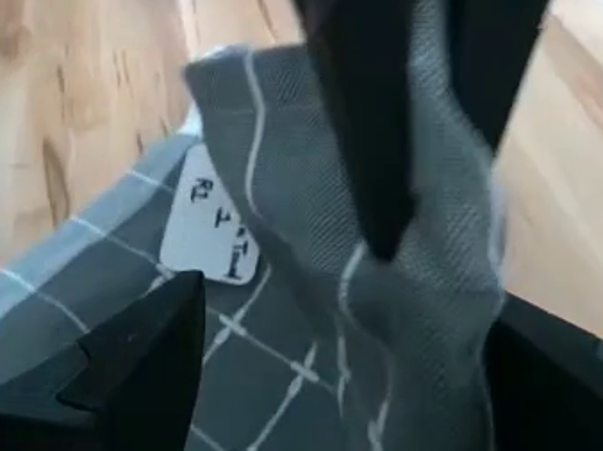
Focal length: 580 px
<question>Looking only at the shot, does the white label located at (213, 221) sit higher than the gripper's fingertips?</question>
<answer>Yep.</answer>
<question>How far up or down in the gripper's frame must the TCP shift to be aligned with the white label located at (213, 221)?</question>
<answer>31 millimetres down.</answer>
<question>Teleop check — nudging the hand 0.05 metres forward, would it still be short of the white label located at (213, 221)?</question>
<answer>Yep.</answer>
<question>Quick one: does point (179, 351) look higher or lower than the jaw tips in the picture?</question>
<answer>Lower.</answer>
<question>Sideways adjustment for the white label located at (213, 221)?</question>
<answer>32 millimetres to the left.</answer>
